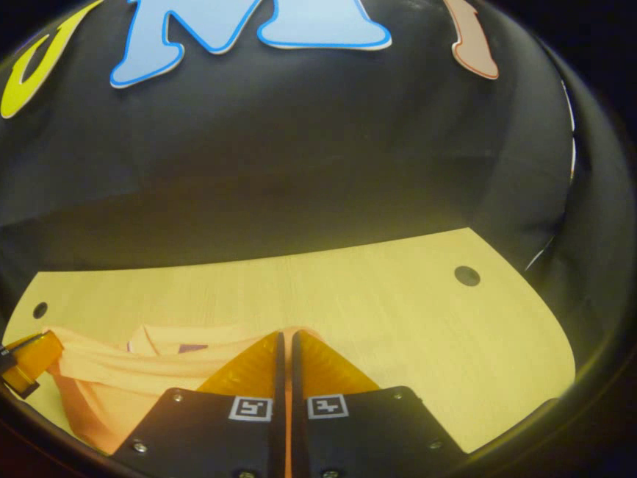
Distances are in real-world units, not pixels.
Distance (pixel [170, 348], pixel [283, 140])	33.6 cm
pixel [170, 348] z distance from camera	22.4 cm
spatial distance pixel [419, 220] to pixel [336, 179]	20.6 cm
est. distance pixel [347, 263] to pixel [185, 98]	37.1 cm
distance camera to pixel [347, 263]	39.7 cm
